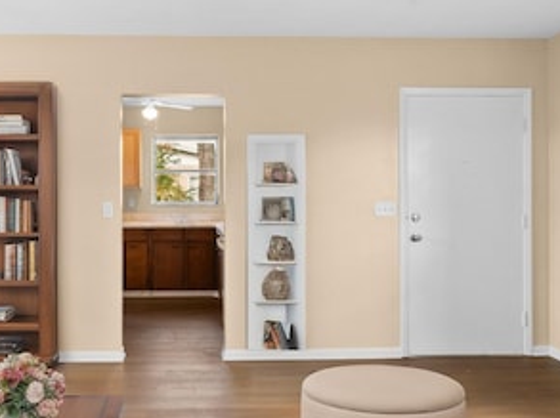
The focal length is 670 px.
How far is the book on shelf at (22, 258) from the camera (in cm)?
510.9
